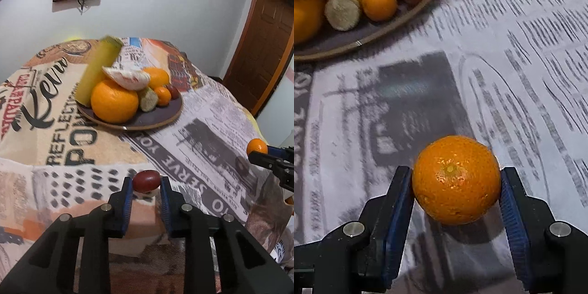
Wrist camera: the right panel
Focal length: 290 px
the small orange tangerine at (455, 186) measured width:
1.4 in
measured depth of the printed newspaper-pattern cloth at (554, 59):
8.1 in
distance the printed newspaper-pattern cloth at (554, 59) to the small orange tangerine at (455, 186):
5.6 in
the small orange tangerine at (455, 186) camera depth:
4.1 in
